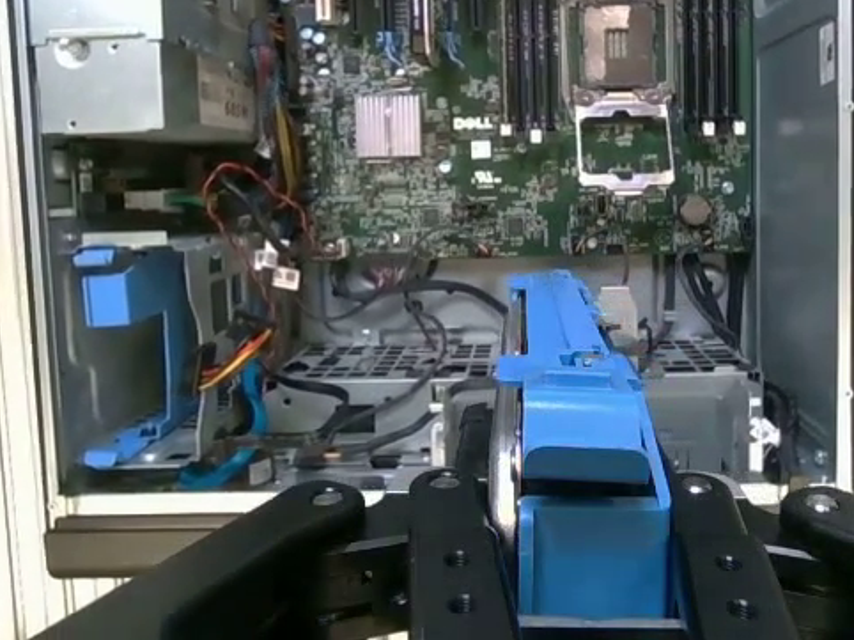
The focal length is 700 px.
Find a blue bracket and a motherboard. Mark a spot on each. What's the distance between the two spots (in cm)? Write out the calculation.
Blue bracket: at (596, 539), depth ≈ 10.0 cm
Motherboard: at (518, 16), depth ≈ 48.7 cm
Gap across the image ≈ 19.0 cm
Depth gap = 48.7 - 10.0 = 38.7 cm
Total distance = √(gap across the image² + depth gap²) = √(19.0² + 38.7²) = 43.1 cm
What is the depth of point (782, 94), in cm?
44.2
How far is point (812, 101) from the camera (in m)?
0.391
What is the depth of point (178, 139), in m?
0.388
